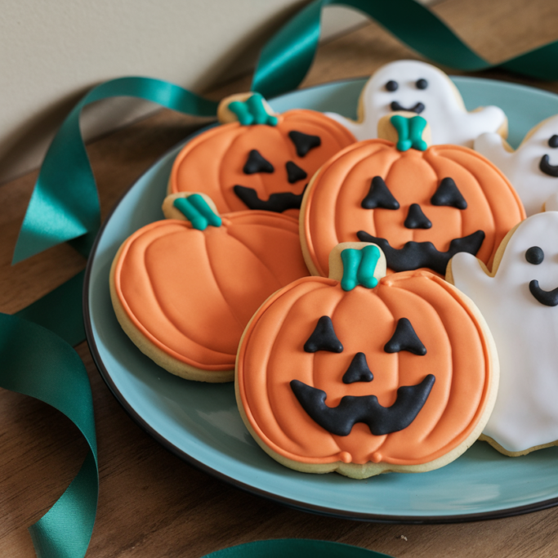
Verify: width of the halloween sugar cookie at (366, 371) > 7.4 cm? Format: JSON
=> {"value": true}
